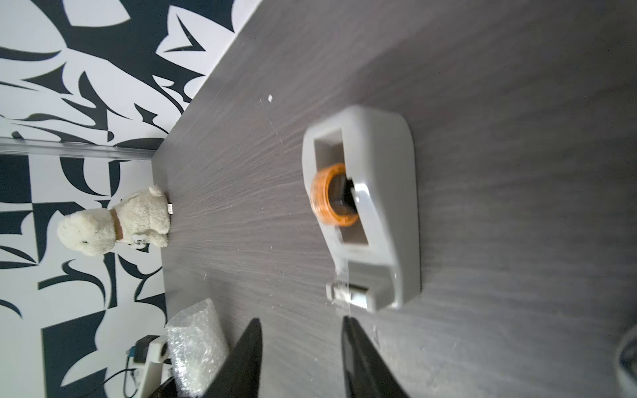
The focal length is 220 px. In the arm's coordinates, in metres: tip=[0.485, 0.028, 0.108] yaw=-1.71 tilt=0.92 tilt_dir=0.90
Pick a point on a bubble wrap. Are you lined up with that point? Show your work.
Bubble wrap: at (197, 344)
Going straight down, the gripper lands at: (376, 291)
Error right in the picture ≈ -0.287 m
Error up in the picture ≈ -0.164 m
Picture right, in the arm's axes = (cos(yaw), sin(yaw)) = (cos(-1.71), sin(-1.71)) = (-0.139, -0.990)
Picture up, in the arm's axes = (-sin(yaw), cos(yaw)) = (0.990, -0.139)
Move = error right × picture right + error up × picture up = -0.287 × (-0.139, -0.990) + (-0.164) × (0.990, -0.139) = (-0.122, 0.307) m
Target = tip + move = (0.485, 0.028) + (-0.122, 0.307) = (0.363, 0.335) m
Distance to move = √((-0.122)² + 0.307²) = 0.330 m
Lined up (within 0.02 m)? 0.330 ≥ 0.02, so no
